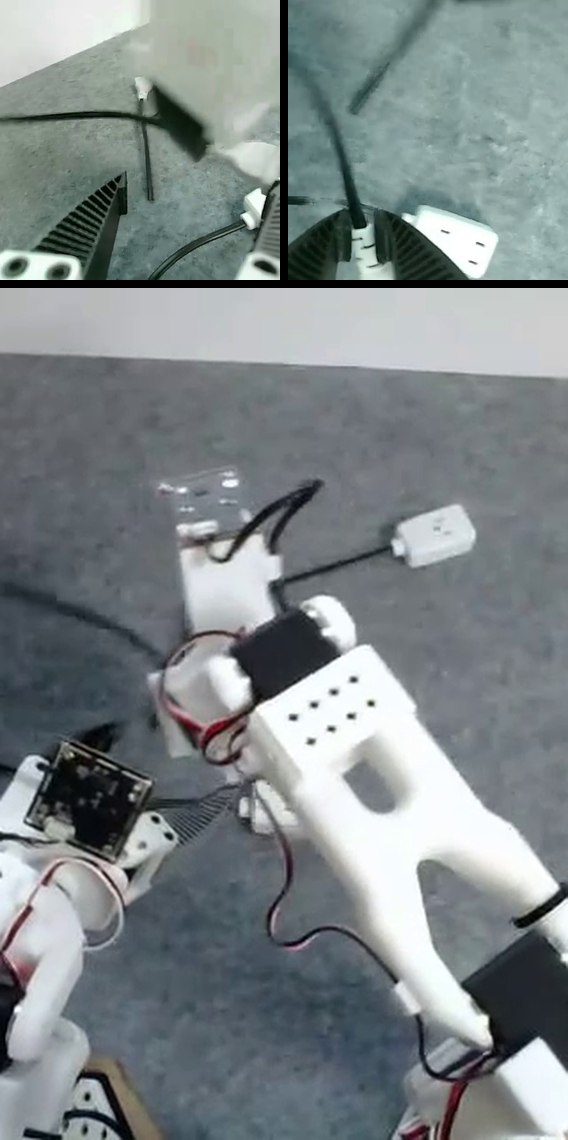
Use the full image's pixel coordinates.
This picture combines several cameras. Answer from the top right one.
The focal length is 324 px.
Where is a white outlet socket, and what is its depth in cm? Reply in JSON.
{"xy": [452, 239], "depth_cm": 19.2}
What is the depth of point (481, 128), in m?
0.20
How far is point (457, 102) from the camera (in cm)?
20.3
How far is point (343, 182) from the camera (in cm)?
21.4
